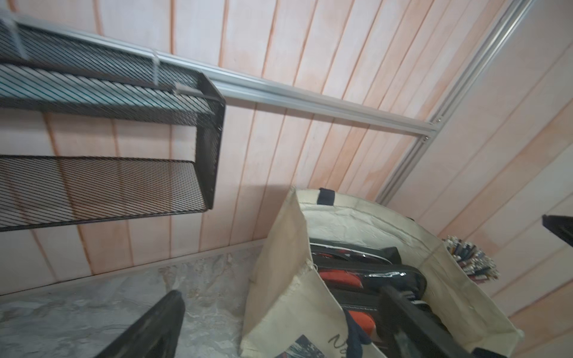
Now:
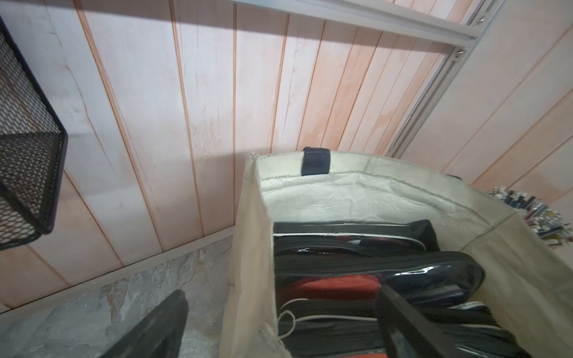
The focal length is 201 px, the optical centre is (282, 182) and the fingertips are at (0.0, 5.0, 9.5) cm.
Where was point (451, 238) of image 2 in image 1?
[410, 261]
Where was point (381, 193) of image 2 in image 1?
[365, 224]
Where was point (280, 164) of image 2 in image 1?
[307, 195]
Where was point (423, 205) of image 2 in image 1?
[392, 236]
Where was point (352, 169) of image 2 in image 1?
[347, 205]
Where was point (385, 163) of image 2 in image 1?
[368, 204]
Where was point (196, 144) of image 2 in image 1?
[245, 176]
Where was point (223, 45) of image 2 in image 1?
[276, 121]
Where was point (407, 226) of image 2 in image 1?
[381, 250]
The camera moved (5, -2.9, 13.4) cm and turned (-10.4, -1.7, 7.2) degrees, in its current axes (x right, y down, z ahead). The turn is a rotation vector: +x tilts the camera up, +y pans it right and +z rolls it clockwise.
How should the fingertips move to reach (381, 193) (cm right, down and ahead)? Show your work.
In image 1: (365, 224)
Lens distortion: small, but non-square pixels can throw off triangulation
Depth ≈ 25.9 cm
Right of the camera = (x - centre x) * depth / focal length = (381 - 282) * 25.9 / 201 = 12.8 cm
Down from the camera = (y - centre y) * depth / focal length = (193 - 182) * 25.9 / 201 = 1.4 cm
From the fingertips = (right, down, depth) - fingertips = (12.8, 1.4, 25.9) - (0.0, 5.0, 9.5) = (12.8, -3.6, 16.4) cm
Between the fingers? no
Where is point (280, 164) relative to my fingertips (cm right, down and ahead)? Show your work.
In image 1: (307, 195)
Lens distortion: small
With the camera's turn undone = (307, 195) rotated by (10.4, 1.7, -7.2) degrees = (312, 155)
Disparity in x = 312 - 280 = 32 px
Pixels from centre = 312 - 282 = 30 px
Depth = (focal length * move right - pixels from centre * move ahead) / disparity = (201 * 5 - 30 * 13.4) / 32 = (1005 - 402) / 32 = 603 / 32 = 18.8 cm
Right of the camera = (x - centre x) * depth / focal length = (280 - 282) * 18.8 / 201 = -0.2 cm
Down from the camera = (y - centre y) * depth / focal length = (164 - 182) * 18.8 / 201 = -1.7 cm
From the fingertips = (right, down, depth) - fingertips = (-0.2, -1.7, 18.8) - (0.0, 5.0, 9.5) = (-0.2, -6.7, 9.3) cm
Between the fingers? no
